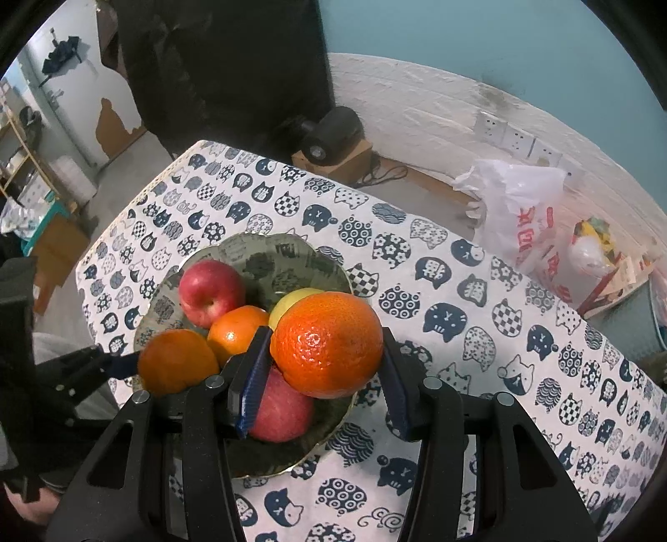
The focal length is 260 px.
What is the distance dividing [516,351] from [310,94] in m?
0.857

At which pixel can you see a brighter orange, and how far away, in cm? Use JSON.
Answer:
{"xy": [327, 344], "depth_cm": 8.9}

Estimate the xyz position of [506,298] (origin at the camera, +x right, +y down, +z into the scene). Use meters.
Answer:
(0.189, 0.029, 0.213)

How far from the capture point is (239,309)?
21.6 cm

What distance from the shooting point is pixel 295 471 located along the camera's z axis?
172 millimetres

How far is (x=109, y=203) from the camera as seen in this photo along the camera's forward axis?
1220mm

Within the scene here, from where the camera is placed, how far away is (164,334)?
158 mm

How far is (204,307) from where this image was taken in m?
0.236

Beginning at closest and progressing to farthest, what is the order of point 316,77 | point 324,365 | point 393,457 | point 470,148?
1. point 324,365
2. point 393,457
3. point 470,148
4. point 316,77

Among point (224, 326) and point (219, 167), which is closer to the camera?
point (224, 326)

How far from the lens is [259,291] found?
0.293 m

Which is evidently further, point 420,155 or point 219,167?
point 420,155

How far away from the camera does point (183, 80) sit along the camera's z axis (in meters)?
0.408

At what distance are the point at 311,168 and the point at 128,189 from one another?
1.281 metres

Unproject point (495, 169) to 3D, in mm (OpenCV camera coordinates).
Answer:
(412, -240, 479)

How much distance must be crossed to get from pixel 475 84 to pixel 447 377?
678mm

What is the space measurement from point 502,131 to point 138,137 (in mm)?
2667

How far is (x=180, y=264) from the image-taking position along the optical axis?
33.5 cm
